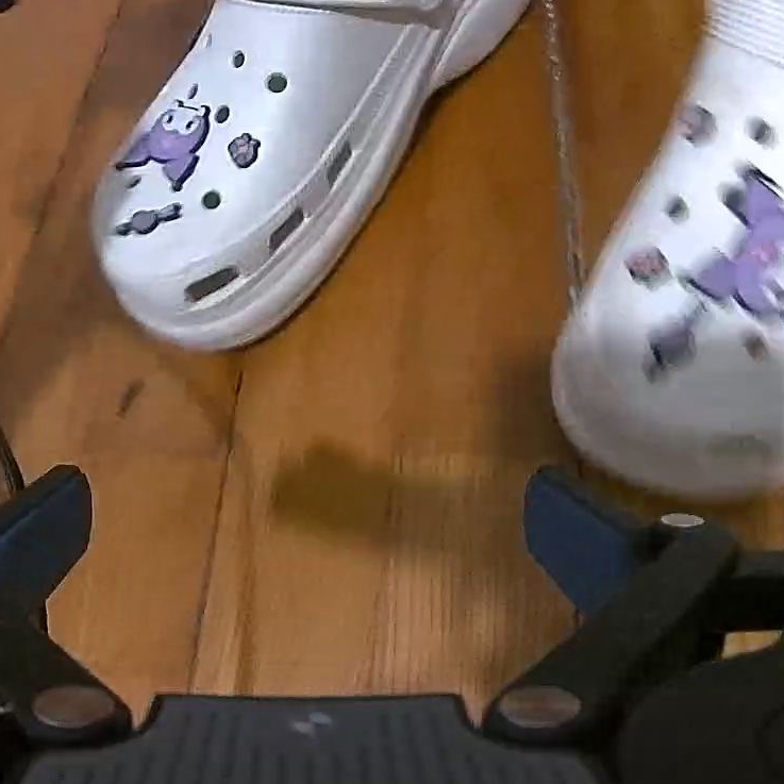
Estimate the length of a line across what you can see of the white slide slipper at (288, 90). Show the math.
Actual size ~ 10.0 cm
Endpoints: (203, 27), (395, 169)
Size in the image = sqrt((395 - 203)**2 + (169 - 27)**2) = 239 px
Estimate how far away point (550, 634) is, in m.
0.24
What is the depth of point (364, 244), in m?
0.35
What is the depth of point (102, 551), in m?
0.32
